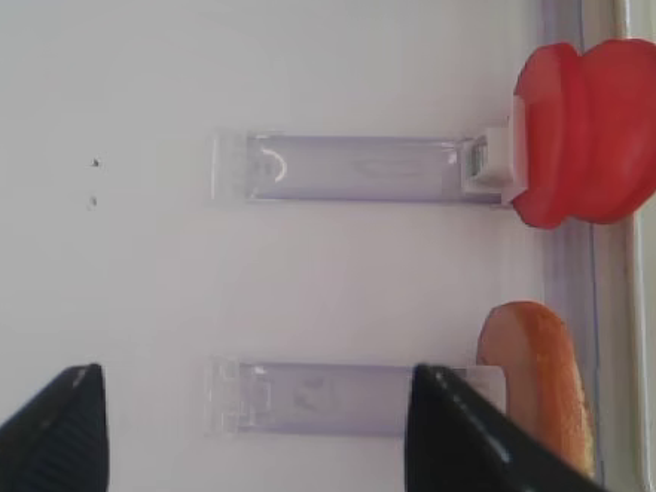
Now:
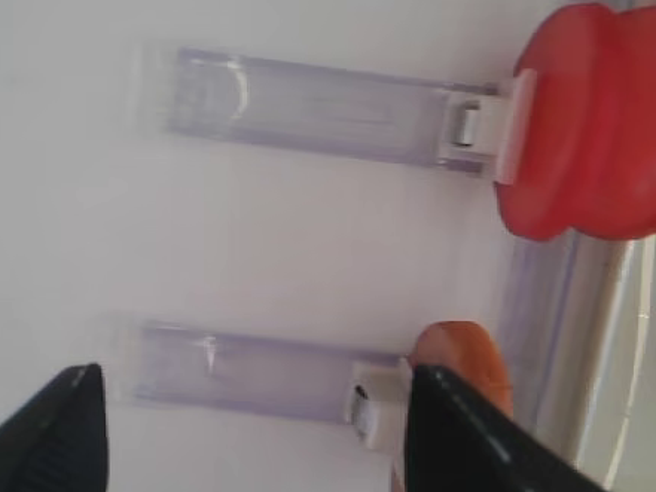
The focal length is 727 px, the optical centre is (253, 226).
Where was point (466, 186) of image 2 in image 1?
[493, 217]
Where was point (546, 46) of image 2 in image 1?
[528, 84]
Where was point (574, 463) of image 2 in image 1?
[641, 450]
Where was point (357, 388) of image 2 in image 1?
hidden
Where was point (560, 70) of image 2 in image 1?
[541, 93]
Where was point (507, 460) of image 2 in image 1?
on the gripper
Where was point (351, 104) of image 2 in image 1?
[386, 163]
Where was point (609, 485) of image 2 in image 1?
out of view
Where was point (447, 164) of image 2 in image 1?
[472, 198]
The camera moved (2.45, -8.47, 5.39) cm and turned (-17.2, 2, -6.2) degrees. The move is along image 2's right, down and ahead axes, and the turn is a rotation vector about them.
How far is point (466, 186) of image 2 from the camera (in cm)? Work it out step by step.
Same point in image 1: (493, 217)
Lens distortion: small
Without the rotation = (493, 217) rotated by (17.2, -2, 6.2) degrees = (487, 19)
Parallax in y = 19 - 186 = -167 px
Pixels from centre = 19 - 226 = -207 px
Depth = (focal length × move down - pixels from centre × move ahead) / parallax = (727 × (-8.47) - (-207) × 5.39) / (-167) = (-6157.69 - (-1115.73)) / (-167) = -5041.96 / (-167) = 30.2 cm
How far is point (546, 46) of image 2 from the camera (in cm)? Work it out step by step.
Same point in image 1: (528, 84)
Lens distortion: small
Without the rotation = (528, 84) rotated by (17.2, -2, 6.2) degrees = (554, -126)
Parallax in y = -126 - 46 = -172 px
Pixels from centre = -126 - 226 = -352 px
Depth = (focal length × move down - pixels from centre × move ahead) / parallax = (727 × (-8.47) - (-352) × 5.39) / (-172) = (-6157.69 - (-1897.28)) / (-172) = -4260.41 / (-172) = 24.8 cm
